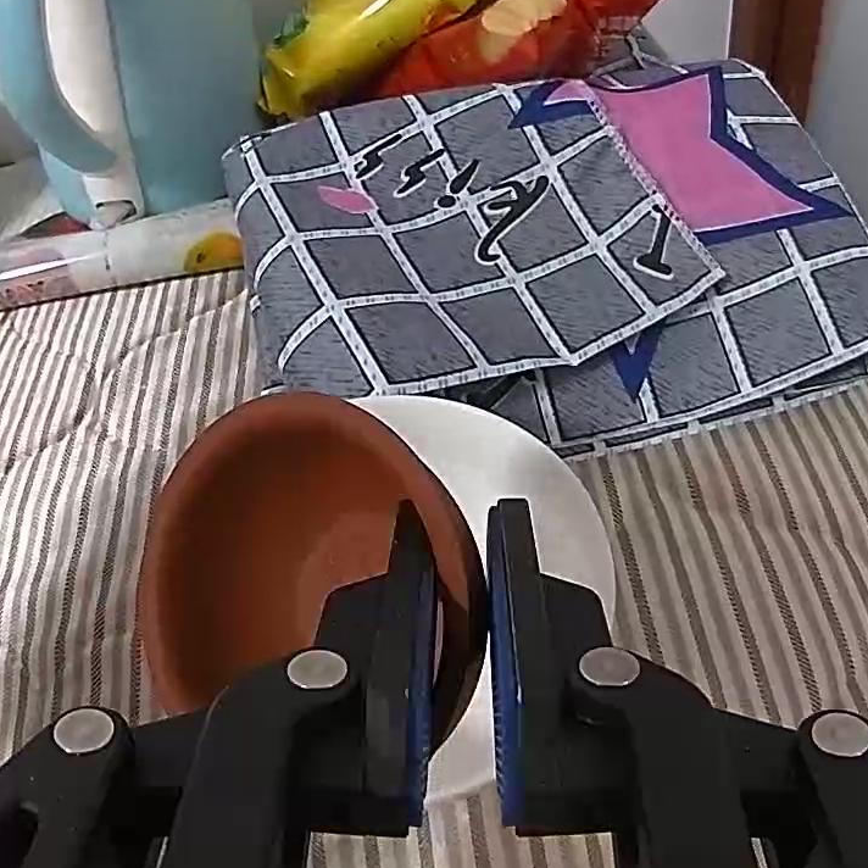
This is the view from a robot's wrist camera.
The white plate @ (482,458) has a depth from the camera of 0.22 metres.
